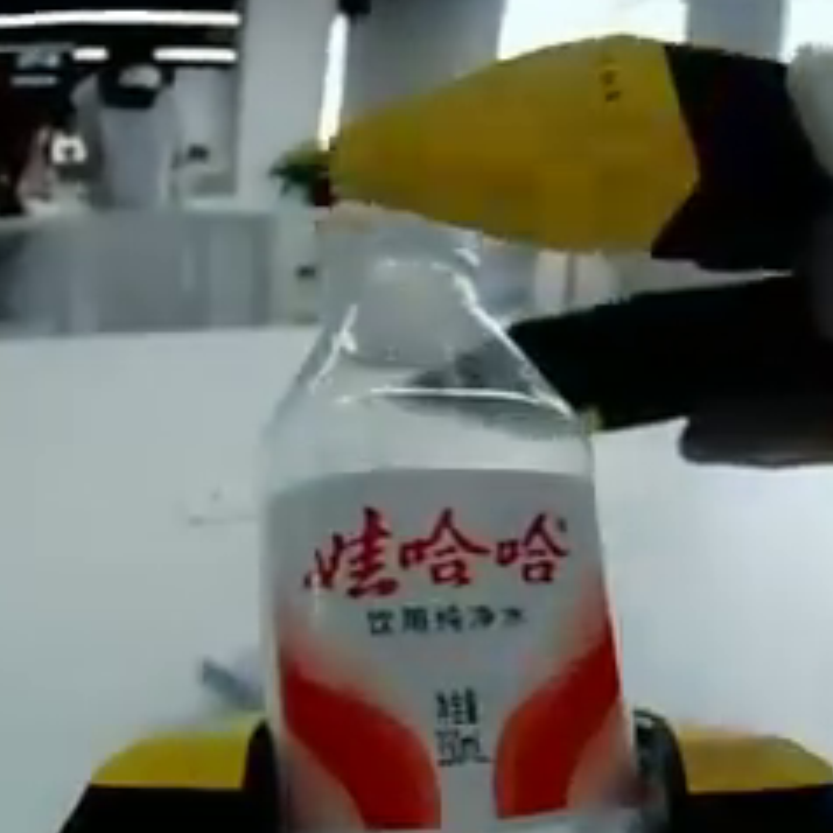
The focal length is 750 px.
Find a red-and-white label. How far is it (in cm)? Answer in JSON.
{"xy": [435, 596], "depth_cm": 8.9}
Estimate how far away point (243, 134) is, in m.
5.27
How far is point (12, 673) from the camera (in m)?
0.35
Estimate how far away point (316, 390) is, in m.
0.11
